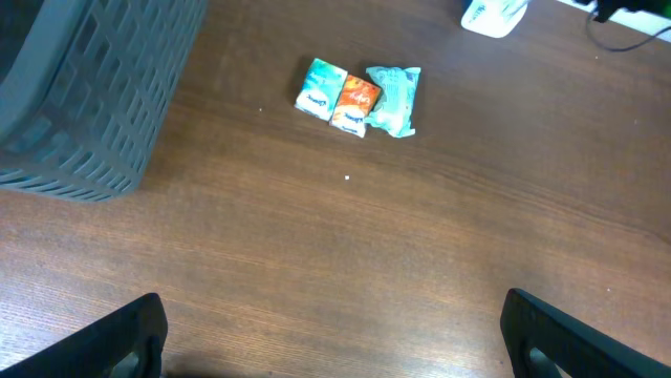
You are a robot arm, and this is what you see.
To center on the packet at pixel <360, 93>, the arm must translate right.
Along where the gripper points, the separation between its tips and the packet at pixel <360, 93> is 408 mm.
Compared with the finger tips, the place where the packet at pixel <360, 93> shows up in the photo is higher.
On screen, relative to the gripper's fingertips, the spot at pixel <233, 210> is higher.
